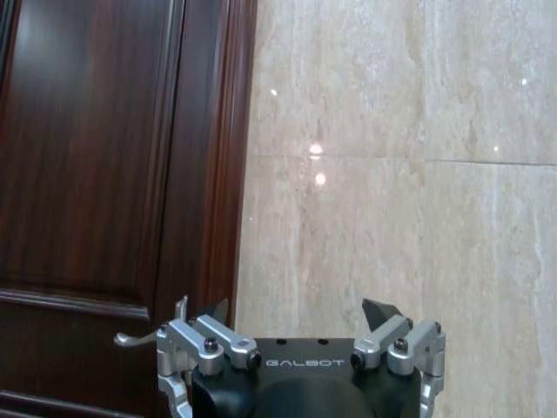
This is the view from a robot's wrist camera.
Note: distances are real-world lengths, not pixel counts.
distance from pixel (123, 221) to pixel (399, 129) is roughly 50.4 cm
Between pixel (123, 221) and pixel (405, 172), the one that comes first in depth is pixel (405, 172).
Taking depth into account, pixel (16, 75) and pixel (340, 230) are 75.8 cm apart.
